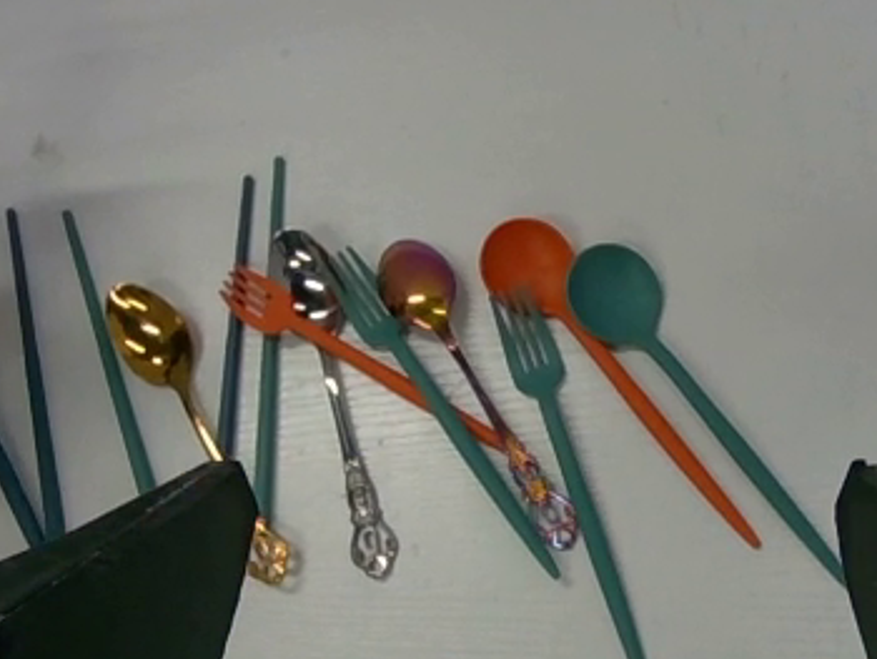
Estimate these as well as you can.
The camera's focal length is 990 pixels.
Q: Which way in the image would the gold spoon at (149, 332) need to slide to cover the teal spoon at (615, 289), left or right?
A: right
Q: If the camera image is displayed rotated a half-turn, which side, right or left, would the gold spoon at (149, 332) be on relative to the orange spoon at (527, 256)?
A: right
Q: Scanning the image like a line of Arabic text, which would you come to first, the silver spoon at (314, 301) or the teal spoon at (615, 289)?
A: the teal spoon
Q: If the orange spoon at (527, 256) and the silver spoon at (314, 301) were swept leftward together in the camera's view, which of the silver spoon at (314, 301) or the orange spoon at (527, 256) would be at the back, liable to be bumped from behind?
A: the orange spoon
